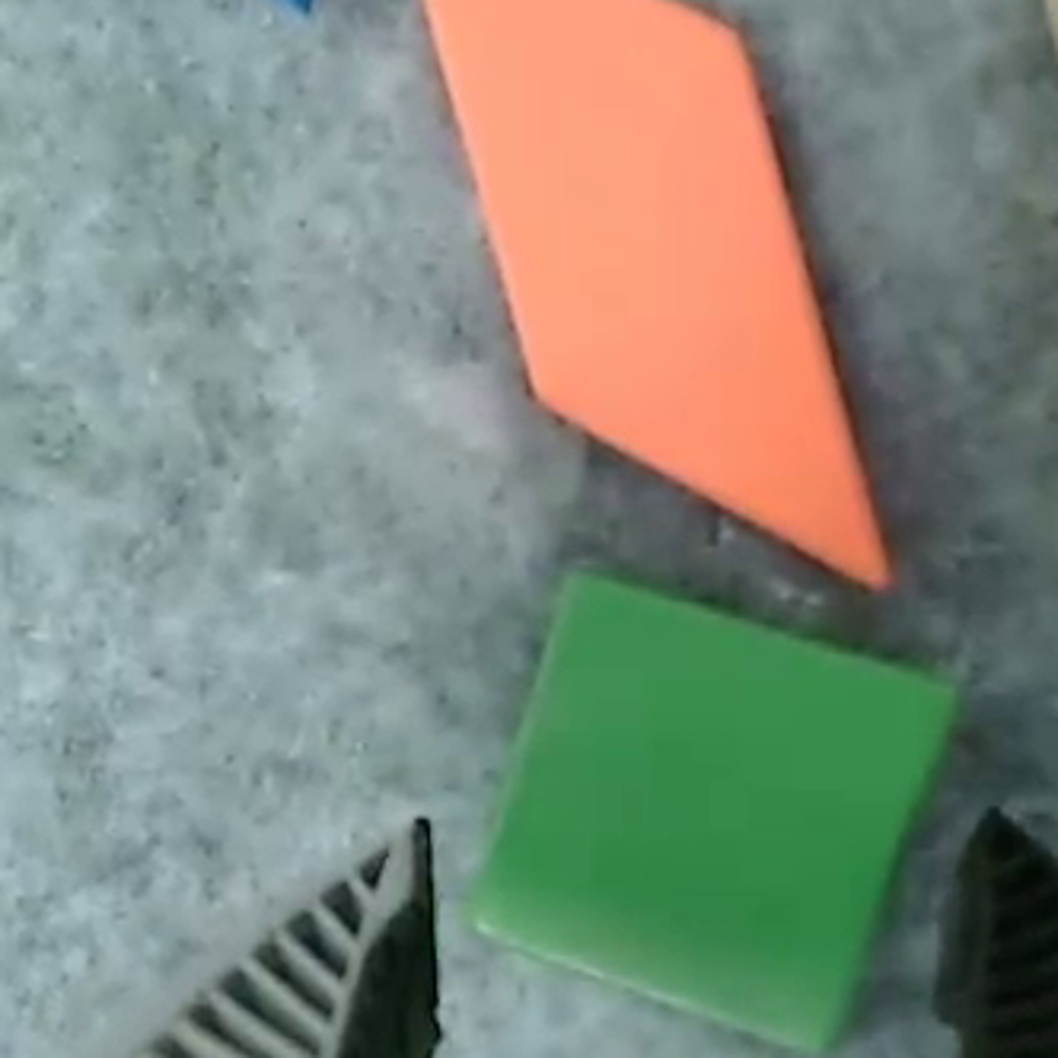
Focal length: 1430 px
camera depth of the green square seen at (715, 811): 12.6 cm
the green square seen at (715, 811) grasp width: 3.5 cm
viewer distance to the orange parallelogram seen at (638, 215): 12.3 cm
